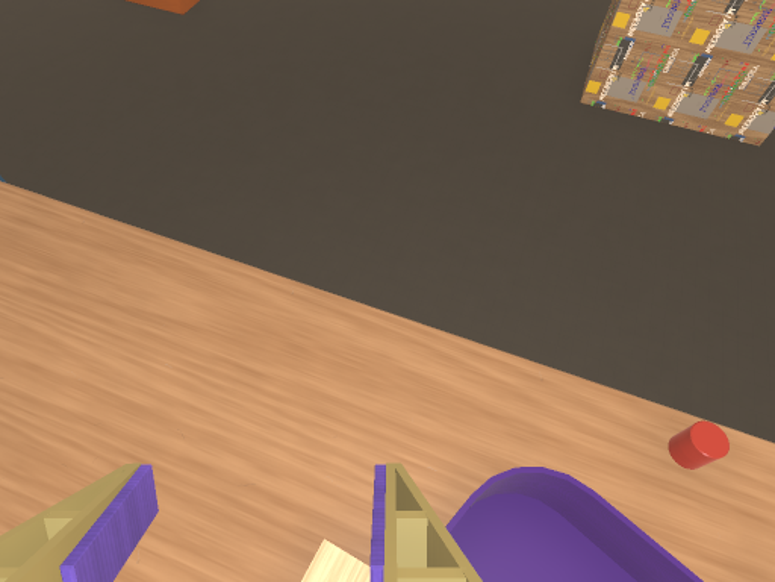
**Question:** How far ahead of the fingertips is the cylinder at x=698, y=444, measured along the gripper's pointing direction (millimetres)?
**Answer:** about 223 mm

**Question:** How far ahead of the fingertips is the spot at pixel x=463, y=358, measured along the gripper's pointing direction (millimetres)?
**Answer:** about 303 mm

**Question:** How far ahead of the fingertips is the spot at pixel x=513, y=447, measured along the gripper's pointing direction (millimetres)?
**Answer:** about 247 mm

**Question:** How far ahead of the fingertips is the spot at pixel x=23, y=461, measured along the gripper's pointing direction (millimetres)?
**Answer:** about 230 mm

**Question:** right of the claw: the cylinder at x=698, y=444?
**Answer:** yes

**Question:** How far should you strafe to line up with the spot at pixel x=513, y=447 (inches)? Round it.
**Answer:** 5 in right

